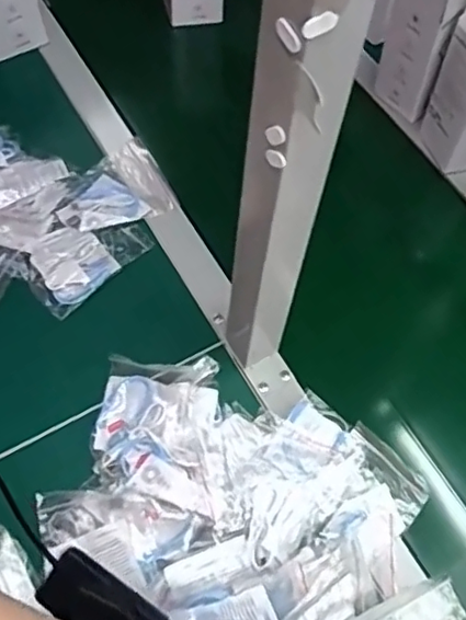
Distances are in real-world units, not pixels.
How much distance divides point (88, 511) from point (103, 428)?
7.2 centimetres

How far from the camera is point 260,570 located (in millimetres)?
516

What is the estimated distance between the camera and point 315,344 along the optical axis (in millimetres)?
1059

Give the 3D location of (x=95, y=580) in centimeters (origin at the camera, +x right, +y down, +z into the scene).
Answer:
(-7.3, 14.5, 36.1)

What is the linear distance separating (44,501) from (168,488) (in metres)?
0.10

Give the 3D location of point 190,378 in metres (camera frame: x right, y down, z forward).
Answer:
(-0.039, 0.063, 0.599)

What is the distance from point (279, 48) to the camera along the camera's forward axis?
30.2cm

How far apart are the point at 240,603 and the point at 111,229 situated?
1.265 feet

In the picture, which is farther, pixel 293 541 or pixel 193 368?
pixel 193 368

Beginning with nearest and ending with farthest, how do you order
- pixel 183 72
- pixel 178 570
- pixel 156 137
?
1. pixel 178 570
2. pixel 183 72
3. pixel 156 137

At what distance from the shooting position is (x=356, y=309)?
101.2 centimetres

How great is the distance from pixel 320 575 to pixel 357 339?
0.57m

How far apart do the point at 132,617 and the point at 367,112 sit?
686 millimetres

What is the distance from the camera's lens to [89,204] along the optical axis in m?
0.69

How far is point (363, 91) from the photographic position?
0.81 meters

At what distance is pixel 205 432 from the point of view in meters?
0.57

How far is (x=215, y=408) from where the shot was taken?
0.59 metres

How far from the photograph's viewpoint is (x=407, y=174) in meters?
0.88

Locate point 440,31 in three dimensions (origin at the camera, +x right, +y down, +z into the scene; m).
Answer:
(0.221, -0.297, 0.652)

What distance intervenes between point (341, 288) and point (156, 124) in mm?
403

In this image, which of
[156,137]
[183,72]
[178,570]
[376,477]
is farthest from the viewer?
[156,137]

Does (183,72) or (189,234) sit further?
(183,72)

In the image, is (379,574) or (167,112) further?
(167,112)
